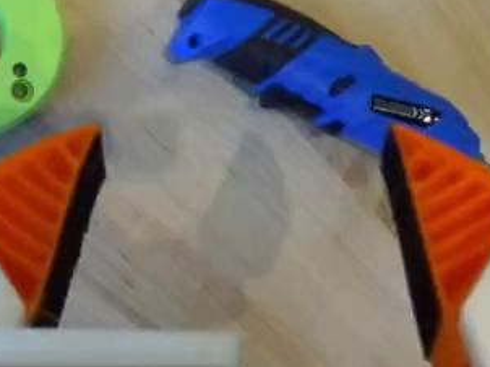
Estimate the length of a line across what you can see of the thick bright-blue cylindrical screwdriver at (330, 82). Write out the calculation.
True size ~ 4.5 cm
Edges: (311, 123), (349, 44)
Apparent size = sqrt((349 - 311)**2 + (123 - 44)**2) = 88 px
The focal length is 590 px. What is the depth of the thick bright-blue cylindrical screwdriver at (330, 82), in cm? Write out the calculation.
Distance from the camera = focal length * true size / apparent size = 590 * 4.5 / 88 = 30.2 cm
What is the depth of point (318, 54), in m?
0.294
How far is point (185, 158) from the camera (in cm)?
31.3
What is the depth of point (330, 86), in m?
0.296
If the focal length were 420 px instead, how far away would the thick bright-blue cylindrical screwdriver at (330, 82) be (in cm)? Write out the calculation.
Distance from the camera = focal length * true size / apparent size = 420 * 4.5 / 88 = 21.5 cm
